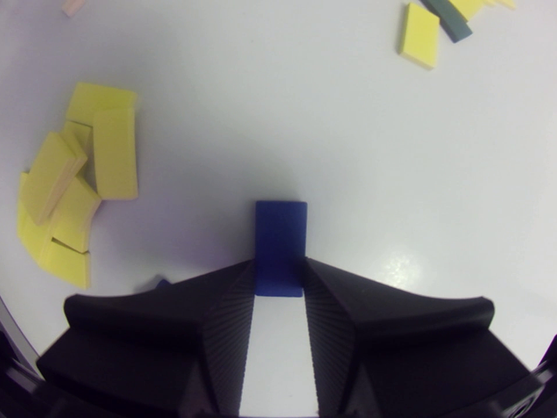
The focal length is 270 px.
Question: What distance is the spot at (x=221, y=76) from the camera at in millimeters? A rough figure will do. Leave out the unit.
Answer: 110

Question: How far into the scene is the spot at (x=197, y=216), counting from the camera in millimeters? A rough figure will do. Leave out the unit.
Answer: 115

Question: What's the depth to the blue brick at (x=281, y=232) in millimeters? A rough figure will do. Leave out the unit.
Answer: 131

